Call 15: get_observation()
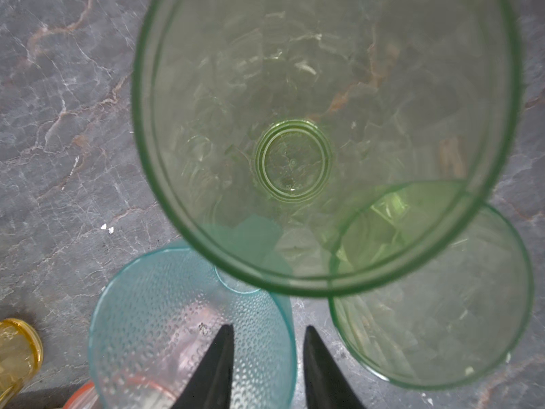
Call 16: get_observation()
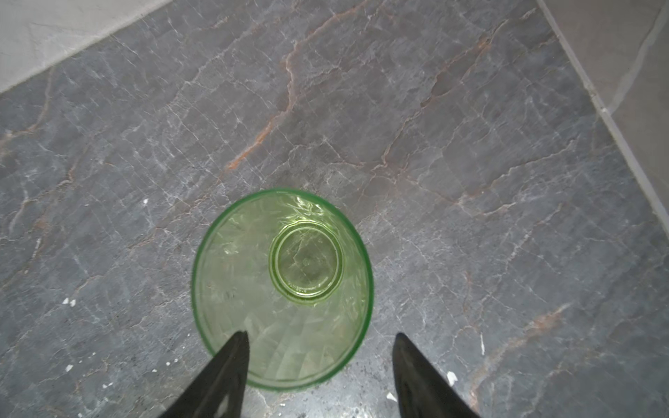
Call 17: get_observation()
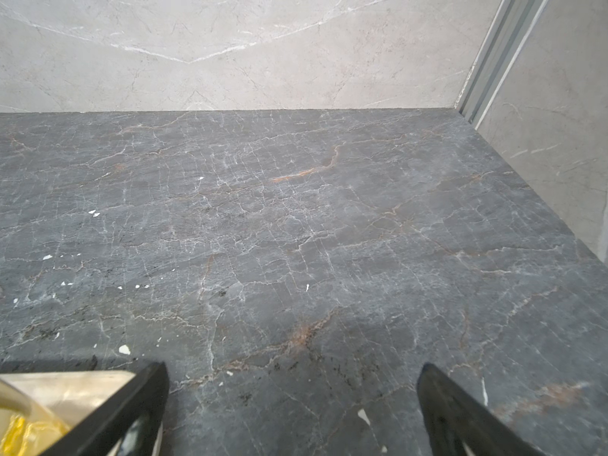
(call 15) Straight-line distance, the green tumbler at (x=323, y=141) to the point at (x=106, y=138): 19 cm.
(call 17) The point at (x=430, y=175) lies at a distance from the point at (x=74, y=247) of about 37 cm.
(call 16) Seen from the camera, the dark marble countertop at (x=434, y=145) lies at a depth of 19 cm.
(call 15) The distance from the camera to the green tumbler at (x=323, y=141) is 19 cm.
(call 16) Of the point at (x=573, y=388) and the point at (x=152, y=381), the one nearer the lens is the point at (x=573, y=388).
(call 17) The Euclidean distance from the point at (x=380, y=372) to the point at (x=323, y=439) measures 5 cm.
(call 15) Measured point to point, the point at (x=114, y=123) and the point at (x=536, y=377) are 40 cm apart.
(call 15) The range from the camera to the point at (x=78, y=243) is 21 cm.
